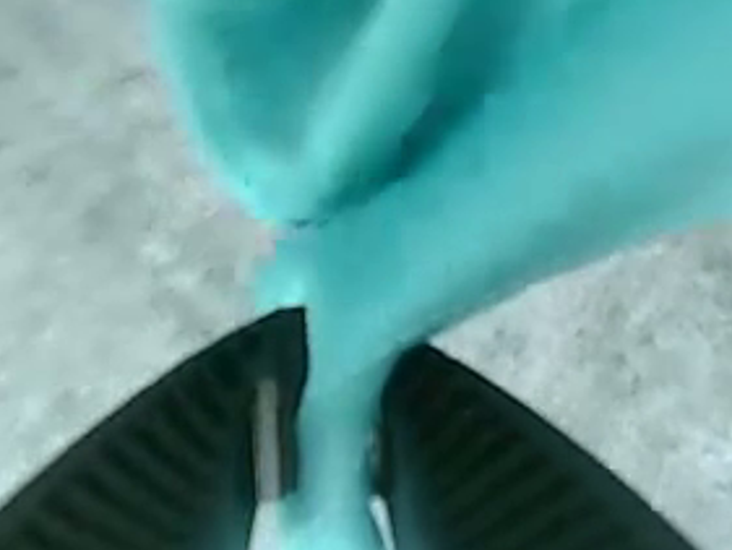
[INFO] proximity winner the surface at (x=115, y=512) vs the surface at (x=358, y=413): The surface at (x=115, y=512)
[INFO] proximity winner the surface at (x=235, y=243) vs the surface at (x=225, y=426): The surface at (x=225, y=426)
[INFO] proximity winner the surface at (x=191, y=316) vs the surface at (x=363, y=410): The surface at (x=363, y=410)
